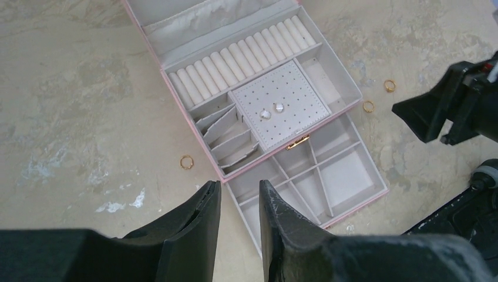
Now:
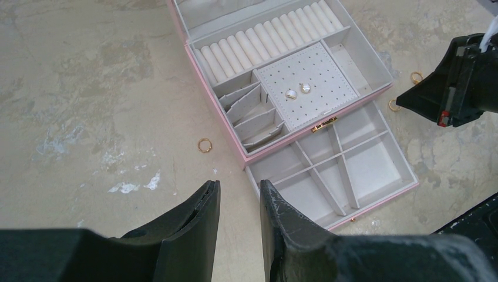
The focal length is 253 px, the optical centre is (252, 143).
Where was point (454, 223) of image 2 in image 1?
[422, 224]
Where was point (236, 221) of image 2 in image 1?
[219, 233]
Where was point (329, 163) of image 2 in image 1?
[304, 175]
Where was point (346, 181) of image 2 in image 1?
[321, 191]
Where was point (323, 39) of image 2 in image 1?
[295, 57]
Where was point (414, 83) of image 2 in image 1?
[389, 92]
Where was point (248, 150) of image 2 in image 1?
[225, 172]
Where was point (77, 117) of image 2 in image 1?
[59, 140]
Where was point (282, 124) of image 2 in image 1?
[257, 145]
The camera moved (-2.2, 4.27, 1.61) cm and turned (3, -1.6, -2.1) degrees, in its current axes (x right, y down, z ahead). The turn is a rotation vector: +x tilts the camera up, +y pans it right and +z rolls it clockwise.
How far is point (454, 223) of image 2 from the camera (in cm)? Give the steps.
Match in image 1: (422, 224)
Lens distortion: small
With the camera's turn undone = (422, 224) rotated by (-3, 1.6, 2.1) degrees = (432, 247)
Parallax in y = 247 - 223 = 24 px
Pixels from centre = 247 - 143 = 104 px
Depth = (focal length · move down - pixels from centre · move ahead) / parallax = (253 · 4.27 - 104 · 1.61) / 24 = (1080.31 - 167.44) / 24 = 912.87 / 24 = 38.0 cm
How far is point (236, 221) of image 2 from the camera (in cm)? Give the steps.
Match in image 1: (219, 233)
Lens distortion: small
With the camera's turn undone = (219, 233) rotated by (-3, 1.6, 2.1) degrees = (222, 247)
Parallax in y = 247 - 221 = 26 px
Pixels from centre = 247 - 143 = 104 px
Depth = (focal length · move down - pixels from centre · move ahead) / parallax = (253 · 4.27 - 104 · 1.61) / 26 = (1080.31 - 167.44) / 26 = 912.87 / 26 = 35.1 cm
